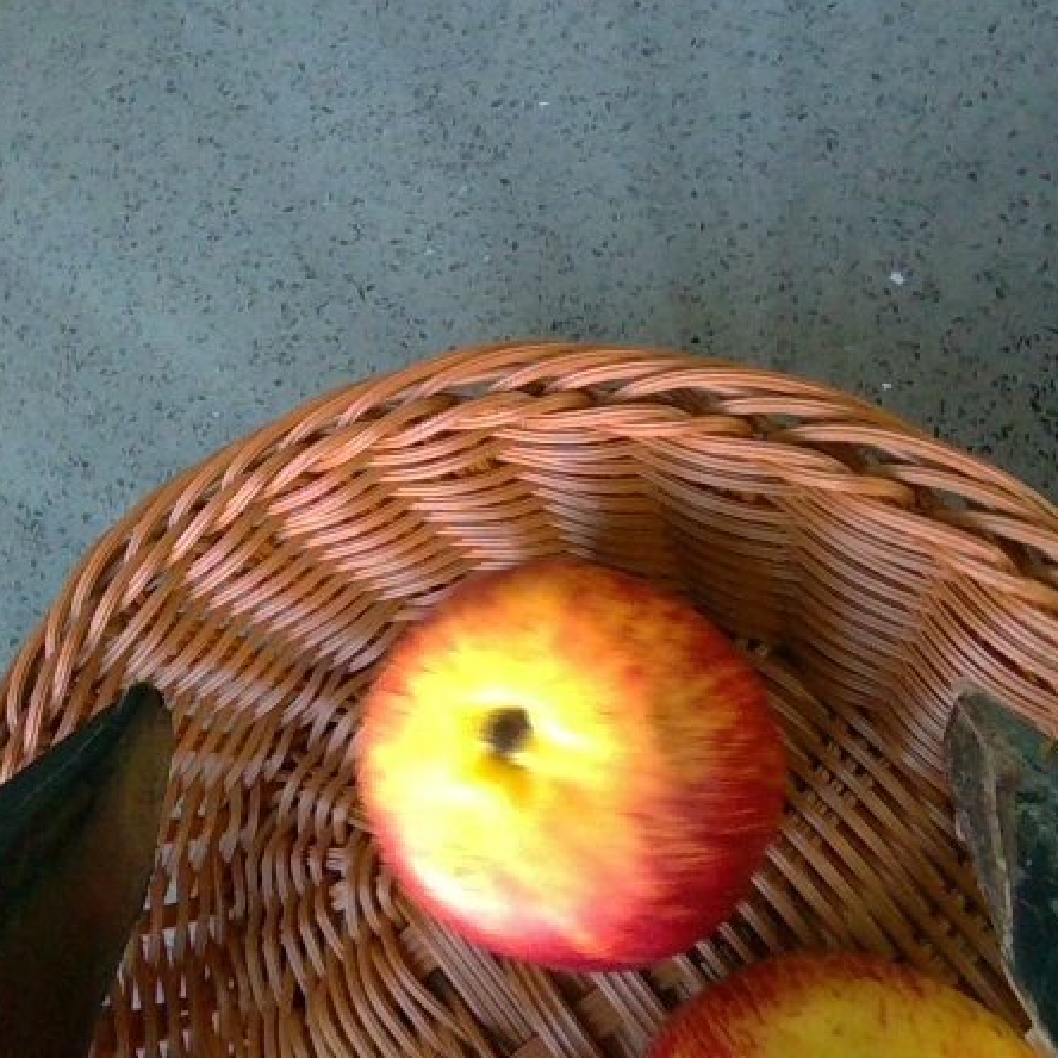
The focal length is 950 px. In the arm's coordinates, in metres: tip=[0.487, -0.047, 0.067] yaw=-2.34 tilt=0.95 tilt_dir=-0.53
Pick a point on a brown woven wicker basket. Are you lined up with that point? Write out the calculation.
Brown woven wicker basket: pixel (882, 570)
Going straight down, the gripper lands at: (611, 773)
Offset right in the picture ≈ 0.044 m
Offset up in the picture ≈ 0.034 m
Picture right, in the arm's axes = (cos(yaw), sin(yaw)) = (cos(-2.34), sin(-2.34)) = (-0.696, -0.718)
Picture up, in the arm's axes = (-sin(yaw), cos(yaw)) = (0.718, -0.696)
Move = offset right · picture right + offset up · picture up = 0.044 · (-0.696, -0.718) + 0.034 · (0.718, -0.696) = (-0.006, -0.055) m
New position = tip + move = (0.487, -0.047) + (-0.006, -0.055) = (0.481, -0.102) m
Length of the move = √((-0.006)² + (-0.055)²) = 0.055 m
Lined up (within 0.02 m)? 0.055 ≥ 0.02, so no
